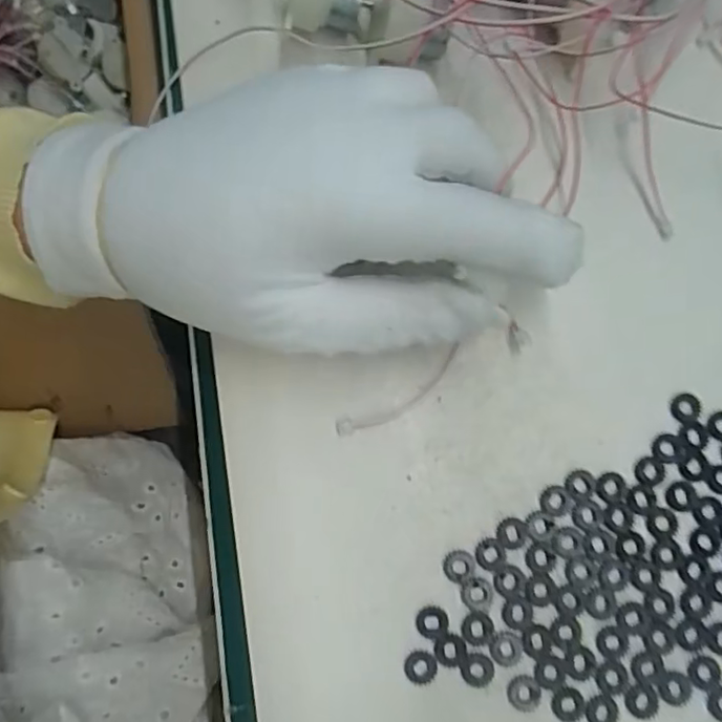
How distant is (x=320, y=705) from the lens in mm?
207

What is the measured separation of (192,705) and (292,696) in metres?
0.139

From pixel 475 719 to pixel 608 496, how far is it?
8.5cm

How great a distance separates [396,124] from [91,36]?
37.9 cm

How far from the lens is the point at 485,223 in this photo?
18.8 cm

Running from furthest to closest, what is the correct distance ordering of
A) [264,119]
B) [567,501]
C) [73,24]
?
[73,24] > [567,501] > [264,119]

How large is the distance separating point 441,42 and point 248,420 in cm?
15.3

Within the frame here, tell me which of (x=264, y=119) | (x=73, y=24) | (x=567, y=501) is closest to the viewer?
(x=264, y=119)

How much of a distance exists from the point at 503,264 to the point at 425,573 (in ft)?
0.341

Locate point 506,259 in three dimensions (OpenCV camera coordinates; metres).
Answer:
(0.044, -0.031, 0.194)

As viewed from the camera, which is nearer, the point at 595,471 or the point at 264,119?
the point at 264,119

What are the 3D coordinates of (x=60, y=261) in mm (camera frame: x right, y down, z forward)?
(-97, -32, 205)

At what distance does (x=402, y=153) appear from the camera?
18.6 centimetres

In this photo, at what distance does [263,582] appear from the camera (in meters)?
0.213

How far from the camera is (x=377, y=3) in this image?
0.233 meters

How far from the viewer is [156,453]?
379 mm

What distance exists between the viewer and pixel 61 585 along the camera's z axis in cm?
31.1

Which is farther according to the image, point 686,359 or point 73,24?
point 73,24

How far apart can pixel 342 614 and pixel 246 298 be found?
0.109 meters

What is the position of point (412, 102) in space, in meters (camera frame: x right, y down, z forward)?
(0.016, -0.078, 0.192)

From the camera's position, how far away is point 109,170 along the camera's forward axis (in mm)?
196

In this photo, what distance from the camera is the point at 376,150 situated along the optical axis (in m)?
0.185
